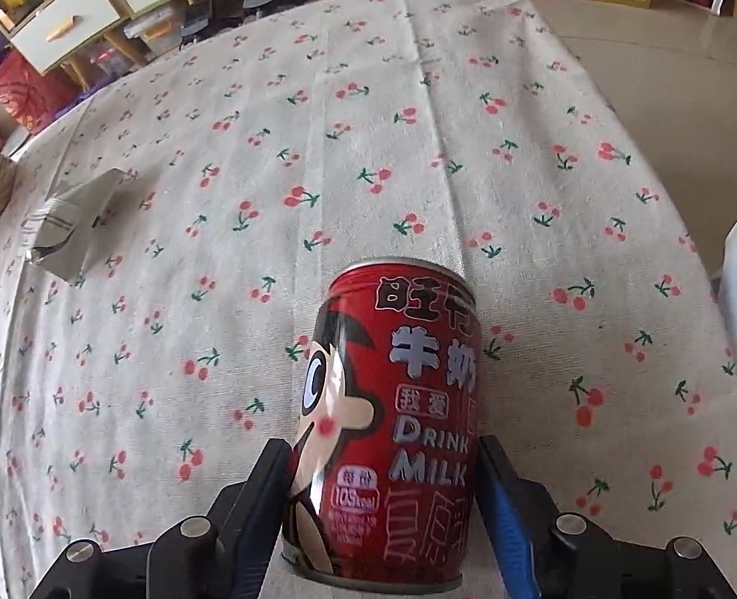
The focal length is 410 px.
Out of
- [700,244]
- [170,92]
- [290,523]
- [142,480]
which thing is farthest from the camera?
[700,244]

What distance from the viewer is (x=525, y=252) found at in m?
0.157

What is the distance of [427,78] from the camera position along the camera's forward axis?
0.207 metres

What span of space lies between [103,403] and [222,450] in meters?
0.081

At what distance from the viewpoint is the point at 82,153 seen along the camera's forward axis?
271mm

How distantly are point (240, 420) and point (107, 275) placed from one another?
0.132m

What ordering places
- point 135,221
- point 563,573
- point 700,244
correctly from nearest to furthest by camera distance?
point 563,573
point 135,221
point 700,244

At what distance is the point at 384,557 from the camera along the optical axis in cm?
7.9

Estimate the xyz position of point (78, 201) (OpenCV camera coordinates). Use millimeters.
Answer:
(-182, -67, 209)

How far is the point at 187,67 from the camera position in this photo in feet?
0.916

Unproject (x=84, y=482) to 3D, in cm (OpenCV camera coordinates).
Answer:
(-14.9, 8.9, 16.0)

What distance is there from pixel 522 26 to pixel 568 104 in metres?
0.091

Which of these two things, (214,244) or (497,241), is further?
(214,244)

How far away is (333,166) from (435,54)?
102mm

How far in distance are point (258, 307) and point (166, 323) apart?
0.052m

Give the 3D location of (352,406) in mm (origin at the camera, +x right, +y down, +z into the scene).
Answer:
(-4, 24, 91)

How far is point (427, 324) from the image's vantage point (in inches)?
3.85

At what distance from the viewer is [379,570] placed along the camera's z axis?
7.8cm

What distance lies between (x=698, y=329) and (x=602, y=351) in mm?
51

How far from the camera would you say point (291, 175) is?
0.199 m

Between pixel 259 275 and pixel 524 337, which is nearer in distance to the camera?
pixel 524 337

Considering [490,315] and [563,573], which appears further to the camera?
[490,315]

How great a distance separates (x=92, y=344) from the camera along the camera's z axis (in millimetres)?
192
